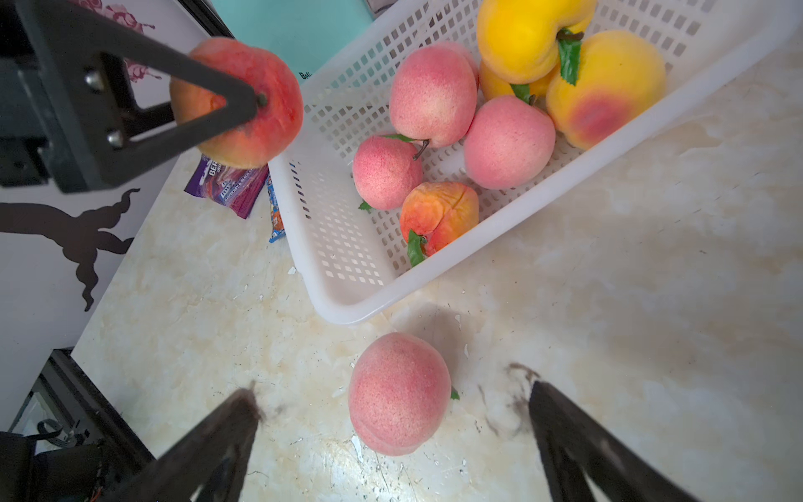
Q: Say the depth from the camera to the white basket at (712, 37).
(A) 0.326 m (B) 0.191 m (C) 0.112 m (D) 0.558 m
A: B
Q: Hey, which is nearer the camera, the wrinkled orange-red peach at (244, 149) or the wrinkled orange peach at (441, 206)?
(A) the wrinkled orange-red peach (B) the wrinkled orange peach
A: A
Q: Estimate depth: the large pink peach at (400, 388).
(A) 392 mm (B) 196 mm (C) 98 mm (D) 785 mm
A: B
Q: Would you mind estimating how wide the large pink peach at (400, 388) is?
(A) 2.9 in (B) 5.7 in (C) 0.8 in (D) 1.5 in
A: A
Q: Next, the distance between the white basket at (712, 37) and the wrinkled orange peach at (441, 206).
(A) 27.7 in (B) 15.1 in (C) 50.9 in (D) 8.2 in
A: D
